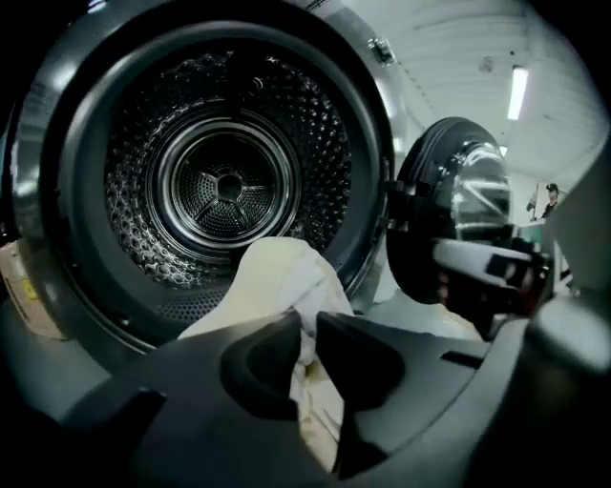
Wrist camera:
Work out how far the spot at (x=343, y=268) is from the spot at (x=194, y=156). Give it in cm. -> 59.8 cm
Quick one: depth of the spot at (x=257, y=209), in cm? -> 58.3 cm
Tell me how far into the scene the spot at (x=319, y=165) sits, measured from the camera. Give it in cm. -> 47.8 cm
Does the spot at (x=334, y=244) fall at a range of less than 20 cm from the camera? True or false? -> false
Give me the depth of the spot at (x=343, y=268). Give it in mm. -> 261 mm
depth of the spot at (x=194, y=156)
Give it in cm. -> 38.8 cm
